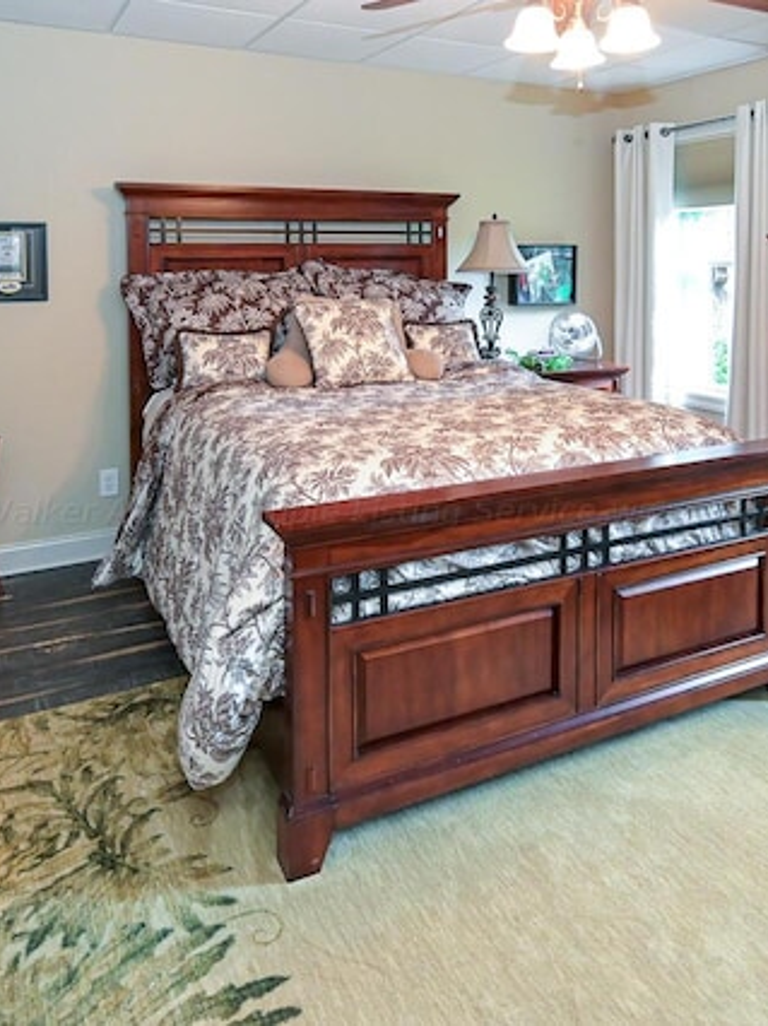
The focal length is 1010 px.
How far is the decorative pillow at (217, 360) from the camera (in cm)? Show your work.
Opposite edges: (176, 354), (271, 354)
Actual size ≈ 38.4 cm
Size in the image = 271 - 176 = 95 px
Depth = focal length · actual size / size in the image = 1010 · 38.4 / 95 = 408.3 cm
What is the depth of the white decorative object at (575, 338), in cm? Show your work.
Opposite edges: (548, 337), (601, 337)
Actual size ≈ 30.3 cm
Size in the image = 601 - 548 = 53 px
Depth = focal length · actual size / size in the image = 1010 · 30.3 / 53 = 577.4 cm
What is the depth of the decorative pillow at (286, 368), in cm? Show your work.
Opposite edges: (265, 374), (313, 374)
Actual size ≈ 19.1 cm
Size in the image = 313 - 265 = 48 px
Depth = focal length · actual size / size in the image = 1010 · 19.1 / 48 = 401.9 cm
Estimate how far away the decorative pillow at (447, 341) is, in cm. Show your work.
Opposite edges: (407, 345), (478, 341)
Actual size ≈ 31.8 cm
Size in the image = √((478 - 407)² + (345 - 341)²) = 71 px
Depth = focal length · actual size / size in the image = 1010 · 31.8 / 71 = 452.4 cm
